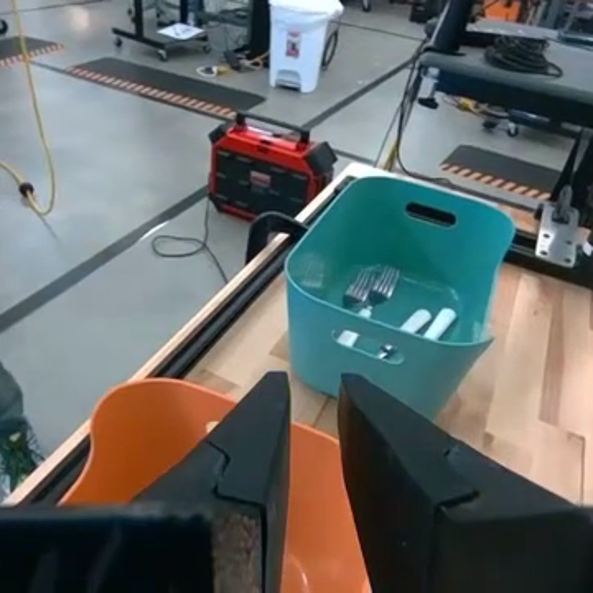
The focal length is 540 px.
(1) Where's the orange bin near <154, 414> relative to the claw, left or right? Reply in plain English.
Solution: To line up with the orange bin near <154, 414>, the gripper must shift left.
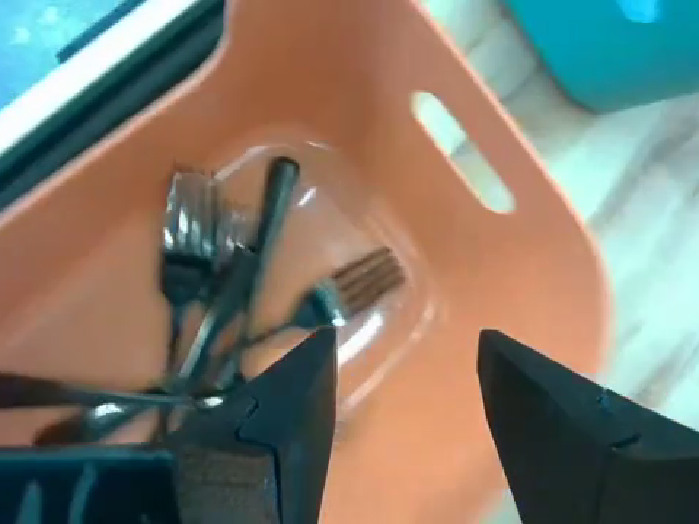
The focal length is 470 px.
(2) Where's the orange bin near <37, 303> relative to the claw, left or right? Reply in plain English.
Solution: To line up with the orange bin near <37, 303>, the gripper must shift left.
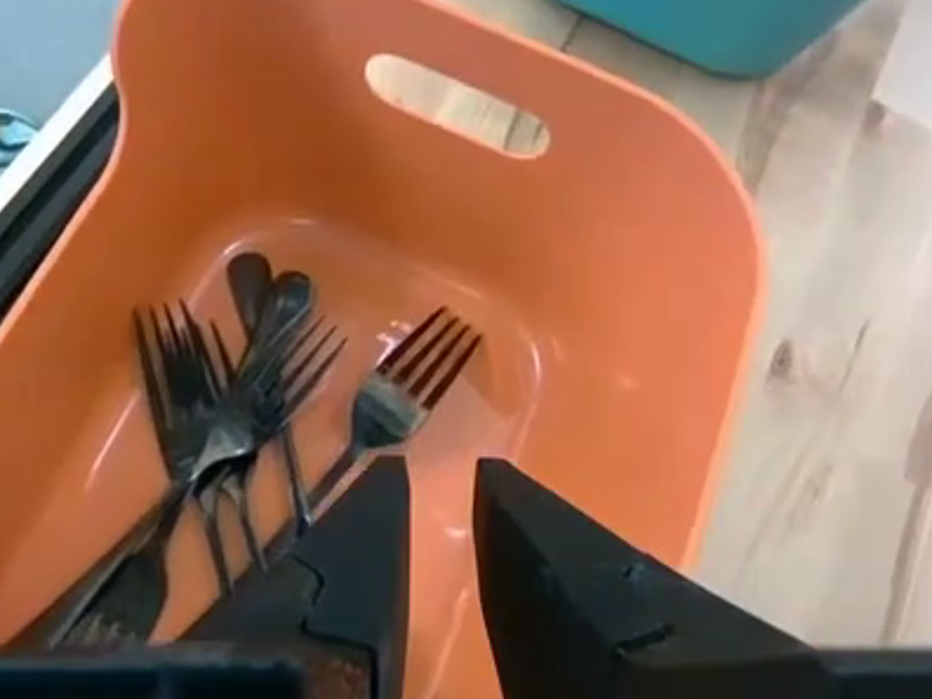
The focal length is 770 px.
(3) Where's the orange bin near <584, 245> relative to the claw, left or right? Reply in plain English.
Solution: To line up with the orange bin near <584, 245>, the gripper must shift right.
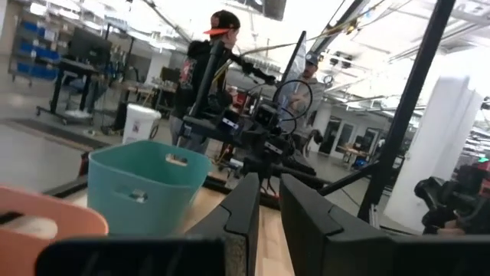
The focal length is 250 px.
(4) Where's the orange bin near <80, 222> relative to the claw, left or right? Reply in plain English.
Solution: To line up with the orange bin near <80, 222>, the gripper must shift left.
